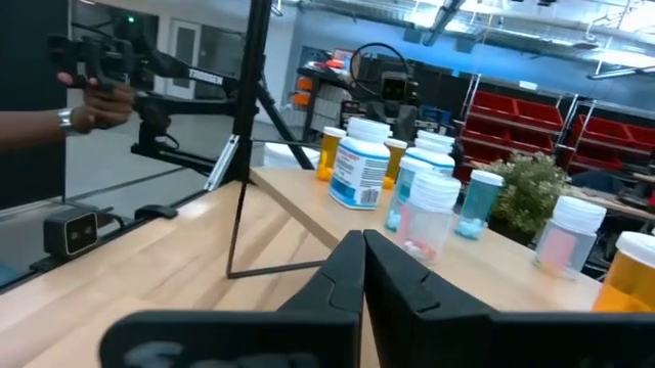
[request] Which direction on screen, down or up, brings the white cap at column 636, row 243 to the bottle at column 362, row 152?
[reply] up
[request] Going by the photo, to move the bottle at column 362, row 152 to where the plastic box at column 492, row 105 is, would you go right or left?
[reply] right
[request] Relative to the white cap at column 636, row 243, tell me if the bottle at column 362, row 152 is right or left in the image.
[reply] left
